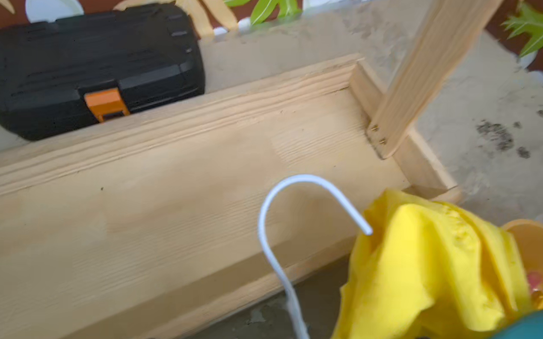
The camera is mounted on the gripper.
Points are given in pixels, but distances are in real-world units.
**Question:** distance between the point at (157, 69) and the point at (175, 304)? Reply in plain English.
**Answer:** The direct distance between the point at (157, 69) and the point at (175, 304) works out to 0.26 m.

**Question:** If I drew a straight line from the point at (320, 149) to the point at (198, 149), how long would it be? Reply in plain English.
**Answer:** A string stretched from the point at (320, 149) to the point at (198, 149) would measure 0.16 m.

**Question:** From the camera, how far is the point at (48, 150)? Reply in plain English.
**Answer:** The point at (48, 150) is at a depth of 0.33 m.

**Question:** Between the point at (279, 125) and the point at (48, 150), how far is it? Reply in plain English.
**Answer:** The distance from the point at (48, 150) to the point at (279, 125) is 0.27 m.

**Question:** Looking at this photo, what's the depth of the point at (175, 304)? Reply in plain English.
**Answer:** The picture puts the point at (175, 304) at a depth of 0.29 m.

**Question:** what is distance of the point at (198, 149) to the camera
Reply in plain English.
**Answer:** The distance between the lens and the point at (198, 149) is 0.39 m.

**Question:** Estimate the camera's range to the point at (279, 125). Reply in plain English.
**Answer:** The point at (279, 125) is at a depth of 0.41 m.

